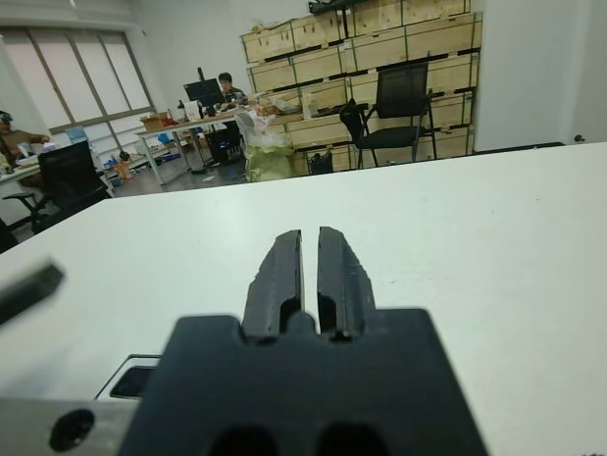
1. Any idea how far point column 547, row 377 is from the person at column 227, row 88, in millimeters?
~4389 mm.
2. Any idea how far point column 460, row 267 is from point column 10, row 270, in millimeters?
~773 mm.
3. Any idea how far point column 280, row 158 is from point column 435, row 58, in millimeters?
~1499 mm.
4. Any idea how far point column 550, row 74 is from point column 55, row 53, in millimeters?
~5633 mm.
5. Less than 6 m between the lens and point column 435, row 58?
Yes.
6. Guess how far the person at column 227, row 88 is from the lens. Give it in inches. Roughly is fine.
~156 in.
